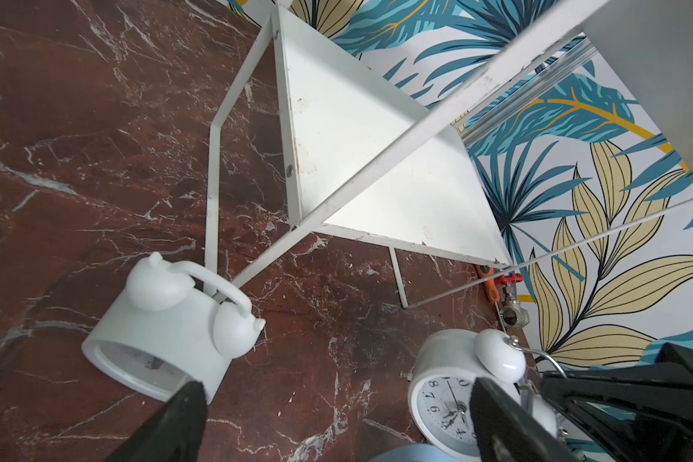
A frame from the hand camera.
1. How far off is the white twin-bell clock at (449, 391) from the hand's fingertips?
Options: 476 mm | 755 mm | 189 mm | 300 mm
189 mm
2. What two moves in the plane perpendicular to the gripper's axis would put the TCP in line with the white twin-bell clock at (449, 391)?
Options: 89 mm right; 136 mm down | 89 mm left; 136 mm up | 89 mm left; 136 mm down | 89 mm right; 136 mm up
89 mm right; 136 mm down
